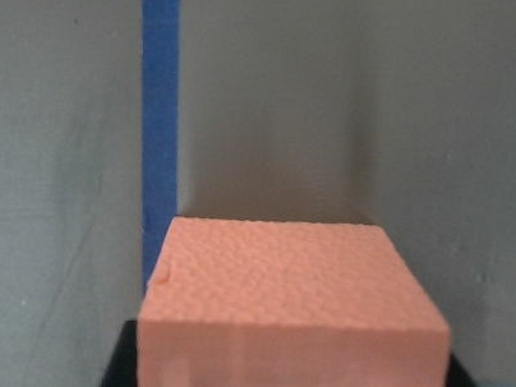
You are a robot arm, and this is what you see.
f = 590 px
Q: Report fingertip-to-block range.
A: 2.2 inches
